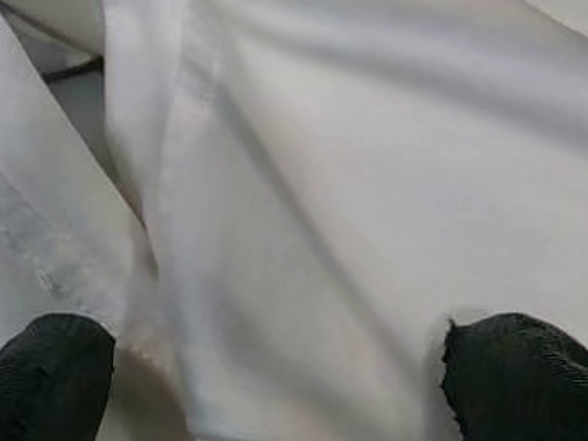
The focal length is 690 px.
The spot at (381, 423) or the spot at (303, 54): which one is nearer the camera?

spot at (381, 423)

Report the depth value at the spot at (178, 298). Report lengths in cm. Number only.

9.6

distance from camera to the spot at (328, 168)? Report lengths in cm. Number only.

12.1

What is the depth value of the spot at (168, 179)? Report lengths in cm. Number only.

10.9

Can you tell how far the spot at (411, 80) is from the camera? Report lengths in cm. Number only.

13.2

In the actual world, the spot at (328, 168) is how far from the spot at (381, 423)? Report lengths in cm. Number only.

4.6

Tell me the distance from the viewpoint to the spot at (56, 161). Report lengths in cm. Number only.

10.8

